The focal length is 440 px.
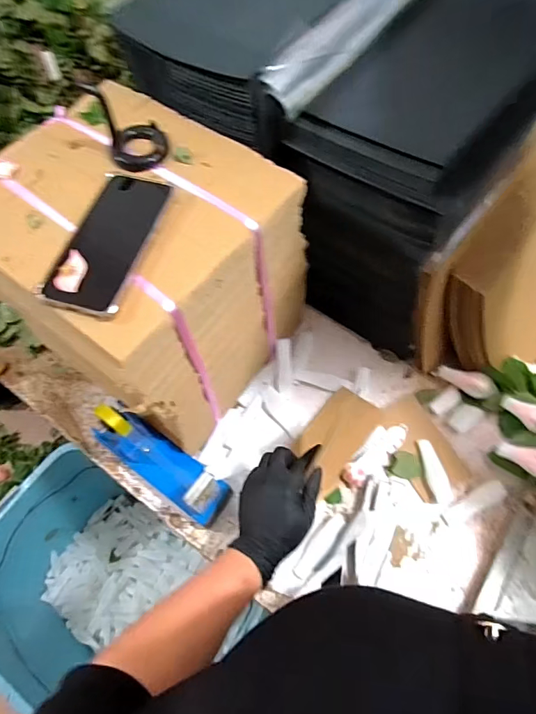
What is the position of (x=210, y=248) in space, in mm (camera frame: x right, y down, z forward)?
(-57, -108, 441)

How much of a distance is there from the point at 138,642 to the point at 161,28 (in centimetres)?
68.5

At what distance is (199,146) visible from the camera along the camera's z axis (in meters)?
0.504

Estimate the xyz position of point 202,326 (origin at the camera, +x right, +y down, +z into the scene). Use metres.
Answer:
(-0.068, -0.032, 0.463)

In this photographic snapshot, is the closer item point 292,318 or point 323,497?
point 323,497

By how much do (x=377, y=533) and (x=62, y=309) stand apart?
45.2 cm

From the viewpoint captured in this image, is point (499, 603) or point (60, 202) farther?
point (499, 603)

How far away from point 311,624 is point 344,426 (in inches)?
15.16

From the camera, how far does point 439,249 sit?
0.516 m

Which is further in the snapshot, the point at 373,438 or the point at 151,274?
the point at 373,438

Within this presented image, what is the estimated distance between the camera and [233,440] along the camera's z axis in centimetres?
63.7

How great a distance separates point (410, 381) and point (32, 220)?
0.542 m

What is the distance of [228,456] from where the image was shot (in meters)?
0.627

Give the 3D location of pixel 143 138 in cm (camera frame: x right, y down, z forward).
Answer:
(-14.0, -24.6, 49.8)

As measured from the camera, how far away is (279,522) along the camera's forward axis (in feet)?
1.506

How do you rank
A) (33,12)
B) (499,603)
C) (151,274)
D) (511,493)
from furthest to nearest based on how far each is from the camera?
(33,12) > (511,493) > (499,603) > (151,274)

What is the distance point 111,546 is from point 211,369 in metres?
1.044

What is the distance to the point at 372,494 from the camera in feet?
1.911

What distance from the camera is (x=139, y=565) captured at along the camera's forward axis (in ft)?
4.169

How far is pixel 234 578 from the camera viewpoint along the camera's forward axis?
428 mm

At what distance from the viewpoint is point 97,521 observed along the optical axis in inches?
53.73

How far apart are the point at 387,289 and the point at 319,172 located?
0.602ft

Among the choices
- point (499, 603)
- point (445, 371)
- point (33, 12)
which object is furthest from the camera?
point (33, 12)
